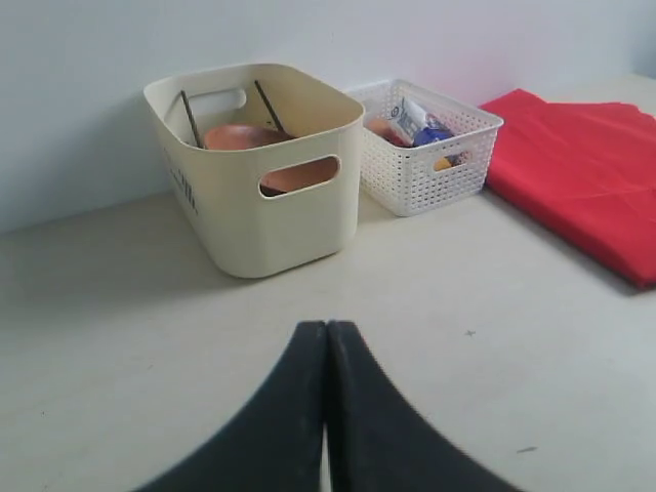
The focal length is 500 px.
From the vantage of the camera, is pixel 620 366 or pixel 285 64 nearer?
pixel 620 366

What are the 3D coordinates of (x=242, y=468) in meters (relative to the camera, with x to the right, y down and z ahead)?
(-0.010, 0.030, 0.062)

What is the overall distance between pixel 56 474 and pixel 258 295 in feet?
0.663

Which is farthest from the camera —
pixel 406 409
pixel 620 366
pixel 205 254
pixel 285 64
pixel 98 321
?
pixel 285 64

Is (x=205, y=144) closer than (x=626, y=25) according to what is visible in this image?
Yes

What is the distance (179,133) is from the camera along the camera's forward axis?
22.95 inches

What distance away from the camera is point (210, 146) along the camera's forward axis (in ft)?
1.599

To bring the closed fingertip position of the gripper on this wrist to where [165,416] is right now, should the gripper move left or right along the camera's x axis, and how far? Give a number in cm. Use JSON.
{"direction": "left", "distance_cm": 11.7}

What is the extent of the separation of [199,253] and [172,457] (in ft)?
0.761

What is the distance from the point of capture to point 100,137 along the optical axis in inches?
22.85

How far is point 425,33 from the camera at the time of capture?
711 mm

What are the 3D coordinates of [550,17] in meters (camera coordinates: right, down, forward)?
(0.355, -0.324, 0.804)

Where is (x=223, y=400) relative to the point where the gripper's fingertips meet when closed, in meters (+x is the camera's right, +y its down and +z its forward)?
(-0.077, 0.098, 0.253)

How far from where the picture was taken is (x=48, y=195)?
58.6cm

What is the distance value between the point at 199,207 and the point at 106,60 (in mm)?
209

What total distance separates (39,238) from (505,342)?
1.646 feet

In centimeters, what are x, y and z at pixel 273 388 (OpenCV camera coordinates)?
(-0.9, 2.8, 8.5)

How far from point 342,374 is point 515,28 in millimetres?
815

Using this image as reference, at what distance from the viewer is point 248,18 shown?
0.589 metres

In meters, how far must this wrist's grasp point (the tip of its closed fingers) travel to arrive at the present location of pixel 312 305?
0.337

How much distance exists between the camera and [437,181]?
566 mm

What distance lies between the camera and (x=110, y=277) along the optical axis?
506 mm

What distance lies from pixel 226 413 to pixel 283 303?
0.388 feet

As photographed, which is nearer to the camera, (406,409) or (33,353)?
(406,409)

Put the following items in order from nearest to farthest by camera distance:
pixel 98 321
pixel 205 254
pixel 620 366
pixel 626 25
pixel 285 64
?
pixel 620 366 → pixel 98 321 → pixel 205 254 → pixel 285 64 → pixel 626 25

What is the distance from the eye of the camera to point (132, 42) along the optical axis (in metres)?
0.546

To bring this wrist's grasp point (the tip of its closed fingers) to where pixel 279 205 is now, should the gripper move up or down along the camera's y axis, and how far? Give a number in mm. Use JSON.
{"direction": "up", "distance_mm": 48}
